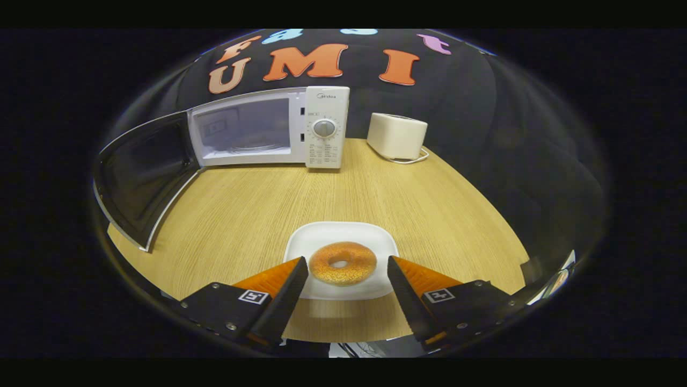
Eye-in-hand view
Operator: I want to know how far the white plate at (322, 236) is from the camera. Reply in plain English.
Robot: The depth at the white plate at (322, 236) is 22.7 centimeters.
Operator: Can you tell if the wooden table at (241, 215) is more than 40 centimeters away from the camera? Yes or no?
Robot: No
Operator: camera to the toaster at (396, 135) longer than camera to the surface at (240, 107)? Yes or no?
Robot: Yes
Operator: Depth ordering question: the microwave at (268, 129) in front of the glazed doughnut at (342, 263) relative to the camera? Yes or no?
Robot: No
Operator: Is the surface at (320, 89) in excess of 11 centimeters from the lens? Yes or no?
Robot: Yes
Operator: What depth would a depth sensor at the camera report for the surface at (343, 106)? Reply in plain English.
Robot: The surface at (343, 106) sits 26.9 centimeters from the camera.
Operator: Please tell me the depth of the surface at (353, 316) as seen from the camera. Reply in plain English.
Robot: The image puts the surface at (353, 316) at a depth of 14.0 centimeters.
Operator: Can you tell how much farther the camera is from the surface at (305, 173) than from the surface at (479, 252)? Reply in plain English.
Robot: Depth-wise, the surface at (305, 173) exceeds the surface at (479, 252) by 16.0 centimeters.
